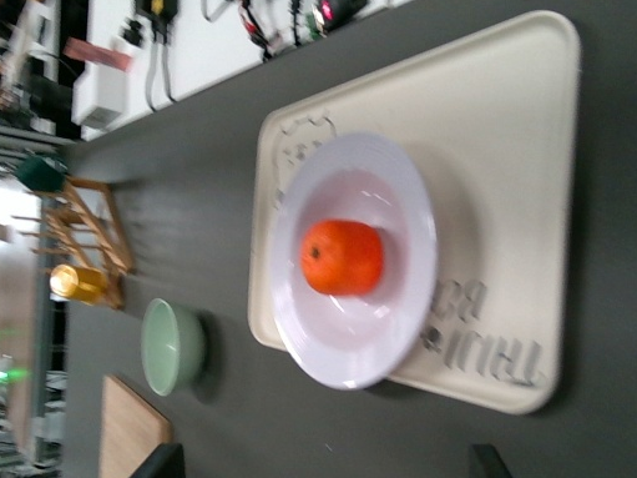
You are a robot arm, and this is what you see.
**closest to cam between the plate near 347,341 and the green bowl near 163,350?**
the plate

**closest to cam between the yellow cup near 84,285 and the tray near 479,107?**
the tray

**I'd like the real length of the yellow cup near 84,285, please. Answer in mm.**
108 millimetres

**How broad is the orange near 340,250, in mm?**
72 millimetres

**How wide is the yellow cup near 84,285 where the fingers would close on it, in mm?**
65 millimetres

